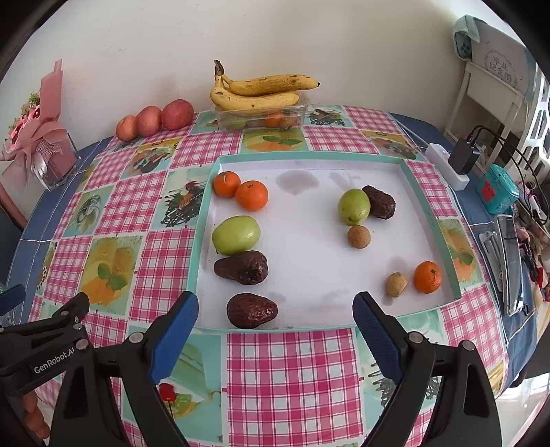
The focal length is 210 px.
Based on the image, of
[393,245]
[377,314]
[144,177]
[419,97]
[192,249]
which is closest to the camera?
[377,314]

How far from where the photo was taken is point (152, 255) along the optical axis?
0.23 m

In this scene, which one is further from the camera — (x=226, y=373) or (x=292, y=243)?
(x=292, y=243)

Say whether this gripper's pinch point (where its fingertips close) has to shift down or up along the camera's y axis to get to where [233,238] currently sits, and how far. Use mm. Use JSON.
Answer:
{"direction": "up", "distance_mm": 35}

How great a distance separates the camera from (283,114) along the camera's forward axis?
1.082ft

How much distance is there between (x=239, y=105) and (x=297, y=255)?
11.24 inches

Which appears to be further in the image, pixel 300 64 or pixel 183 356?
pixel 300 64

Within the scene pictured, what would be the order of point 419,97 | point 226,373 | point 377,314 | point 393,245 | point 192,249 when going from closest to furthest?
point 377,314, point 226,373, point 192,249, point 393,245, point 419,97

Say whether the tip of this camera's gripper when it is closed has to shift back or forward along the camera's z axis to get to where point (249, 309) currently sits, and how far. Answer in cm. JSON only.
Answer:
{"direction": "forward", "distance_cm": 4.3}

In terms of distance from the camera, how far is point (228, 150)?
1.085ft

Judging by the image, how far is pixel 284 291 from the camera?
0.21 metres

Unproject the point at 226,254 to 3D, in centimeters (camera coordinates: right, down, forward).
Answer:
(-4.9, 1.9, 21.1)

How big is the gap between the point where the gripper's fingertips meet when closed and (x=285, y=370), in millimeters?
94

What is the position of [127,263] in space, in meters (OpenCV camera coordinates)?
(-0.195, 0.036, 0.229)

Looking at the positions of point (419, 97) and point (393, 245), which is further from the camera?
point (419, 97)

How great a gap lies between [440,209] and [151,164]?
0.51m

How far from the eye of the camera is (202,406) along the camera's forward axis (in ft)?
0.46

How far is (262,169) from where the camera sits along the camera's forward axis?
0.30 meters

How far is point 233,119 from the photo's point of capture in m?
0.34

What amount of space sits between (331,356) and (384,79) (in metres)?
0.61

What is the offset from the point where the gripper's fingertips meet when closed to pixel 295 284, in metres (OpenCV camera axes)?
(0.021, 0.012, 0.081)

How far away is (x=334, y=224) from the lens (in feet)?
0.81

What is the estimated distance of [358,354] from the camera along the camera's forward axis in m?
0.17

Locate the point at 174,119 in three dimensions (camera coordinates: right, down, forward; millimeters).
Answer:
(-221, -260, 380)

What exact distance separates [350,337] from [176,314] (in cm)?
16.5

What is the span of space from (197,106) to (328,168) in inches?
15.50

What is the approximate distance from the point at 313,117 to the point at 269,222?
1.015 ft
